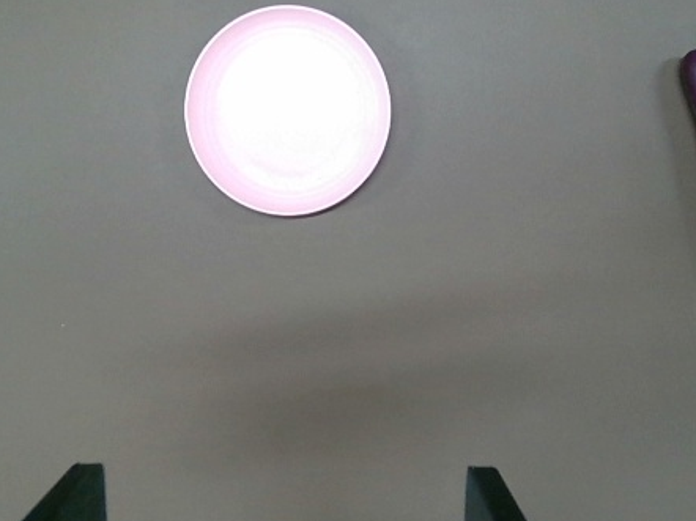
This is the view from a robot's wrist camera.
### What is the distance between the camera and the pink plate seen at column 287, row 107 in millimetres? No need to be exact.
592

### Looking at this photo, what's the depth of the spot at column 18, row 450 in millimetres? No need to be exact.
654

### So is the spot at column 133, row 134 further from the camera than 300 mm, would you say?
yes

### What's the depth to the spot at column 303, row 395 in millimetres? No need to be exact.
645

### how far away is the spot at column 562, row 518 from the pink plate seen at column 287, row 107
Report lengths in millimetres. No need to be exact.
522

